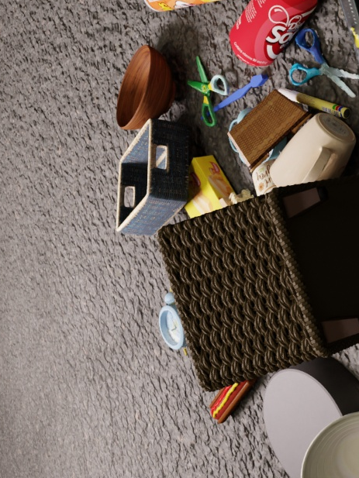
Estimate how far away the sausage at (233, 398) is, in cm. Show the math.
Edges: (251, 379), (217, 423)
Real size parallel to the image plane ~ 9.4 cm
Size in the image = sqrt((251 - 217)**2 + (423 - 379)**2) = 56 px
Focal length ~ 710 px
Distance = focal length * real size / size in the image = 710 * 9.4 / 56 = 119.2 cm
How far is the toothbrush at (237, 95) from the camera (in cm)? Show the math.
Edges: (212, 108), (266, 75)
Real size parallel to the image plane ~ 9.9 cm
Size in the image = sqrt((266 - 212)**2 + (108 - 75)**2) = 63 px
Distance = focal length * real size / size in the image = 710 * 9.9 / 63 = 111.6 cm
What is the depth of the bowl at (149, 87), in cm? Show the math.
Edges: (153, 47), (125, 130)
Real size parallel to the image plane ~ 14.9 cm
Size in the image = sqrt((153 - 125)**2 + (130 - 47)**2) = 88 px
Distance = focal length * real size / size in the image = 710 * 14.9 / 88 = 120.2 cm
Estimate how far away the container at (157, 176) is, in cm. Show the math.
Edges: (156, 119), (151, 235)
Real size parallel to the image plane ~ 19.9 cm
Size in the image = sqrt((156 - 151)**2 + (235 - 119)**2) = 116 px
Distance = focal length * real size / size in the image = 710 * 19.9 / 116 = 121.8 cm
